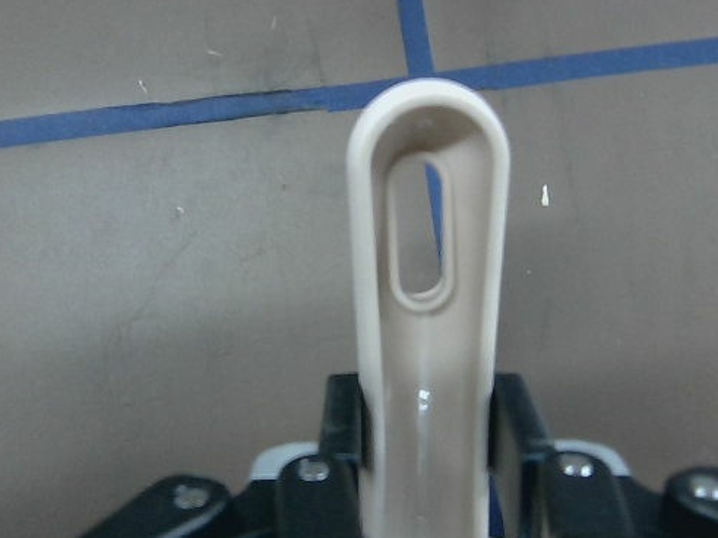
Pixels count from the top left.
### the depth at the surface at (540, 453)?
~4.6 inches

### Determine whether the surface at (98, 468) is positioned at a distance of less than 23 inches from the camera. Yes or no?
yes

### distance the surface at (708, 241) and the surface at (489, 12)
~4.8 inches

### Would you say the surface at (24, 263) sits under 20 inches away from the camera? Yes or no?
yes

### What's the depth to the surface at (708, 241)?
~10.1 inches

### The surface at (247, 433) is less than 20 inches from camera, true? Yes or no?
yes

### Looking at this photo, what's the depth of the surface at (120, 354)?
~9.8 inches

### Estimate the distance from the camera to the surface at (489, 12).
~10.1 inches

